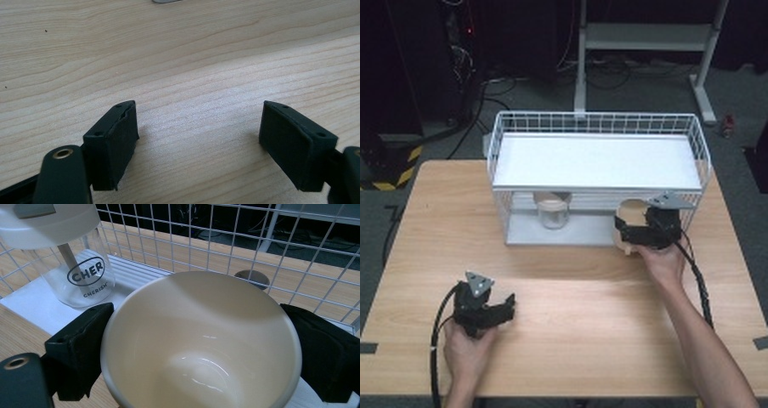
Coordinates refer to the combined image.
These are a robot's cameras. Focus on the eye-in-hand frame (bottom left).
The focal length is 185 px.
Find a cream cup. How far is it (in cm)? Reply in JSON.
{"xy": [199, 344], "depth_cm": 12.0}
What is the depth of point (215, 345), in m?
0.12
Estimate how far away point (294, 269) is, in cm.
18.2
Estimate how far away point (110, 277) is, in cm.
21.9
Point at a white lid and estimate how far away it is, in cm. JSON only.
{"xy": [54, 230], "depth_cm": 14.5}
